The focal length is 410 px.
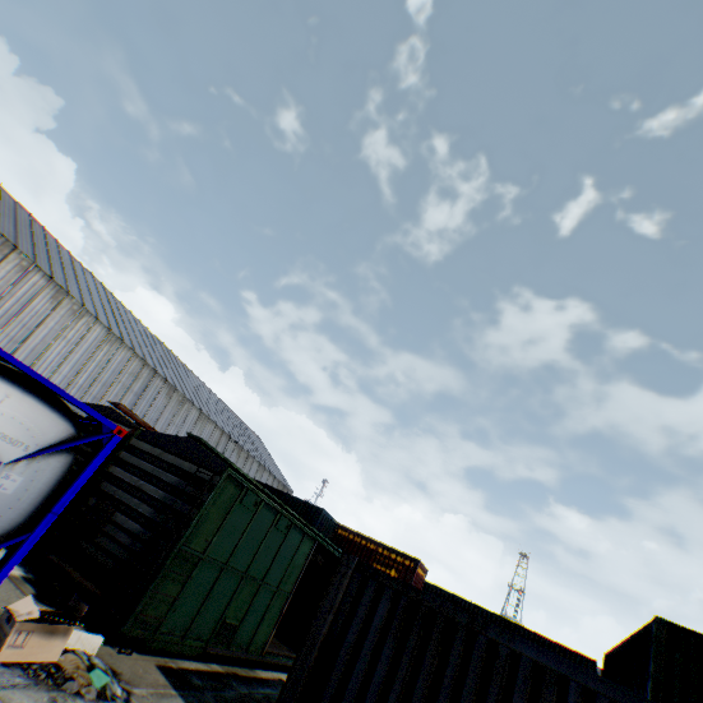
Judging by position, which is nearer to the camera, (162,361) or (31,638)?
(31,638)

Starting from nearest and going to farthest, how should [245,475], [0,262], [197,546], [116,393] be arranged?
[197,546], [245,475], [0,262], [116,393]

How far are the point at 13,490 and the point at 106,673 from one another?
313 cm

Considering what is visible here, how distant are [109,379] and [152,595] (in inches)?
1249

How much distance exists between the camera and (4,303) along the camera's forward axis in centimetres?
2814

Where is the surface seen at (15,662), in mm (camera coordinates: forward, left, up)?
(5382, 4265, -3971)

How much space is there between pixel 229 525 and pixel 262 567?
2079 millimetres

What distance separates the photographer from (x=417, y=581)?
77.7ft

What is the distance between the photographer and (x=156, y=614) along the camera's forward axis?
7.91 m

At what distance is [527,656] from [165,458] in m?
8.00

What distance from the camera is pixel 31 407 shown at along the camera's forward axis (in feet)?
20.1

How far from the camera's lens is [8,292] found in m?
28.3

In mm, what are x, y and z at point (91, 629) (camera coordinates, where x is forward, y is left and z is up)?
(7708, 4769, -5118)

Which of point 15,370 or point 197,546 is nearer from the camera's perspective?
point 15,370

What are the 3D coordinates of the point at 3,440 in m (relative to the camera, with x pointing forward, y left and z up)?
(5.79, 4.77, -1.23)

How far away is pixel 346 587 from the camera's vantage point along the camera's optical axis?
22.0 ft

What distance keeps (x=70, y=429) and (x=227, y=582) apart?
5155 mm

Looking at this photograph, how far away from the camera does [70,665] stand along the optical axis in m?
6.04

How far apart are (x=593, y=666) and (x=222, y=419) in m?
42.5

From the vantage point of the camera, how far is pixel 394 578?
258 inches

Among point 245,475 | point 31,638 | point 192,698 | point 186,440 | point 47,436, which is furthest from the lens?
point 245,475

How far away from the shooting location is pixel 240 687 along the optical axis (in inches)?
352
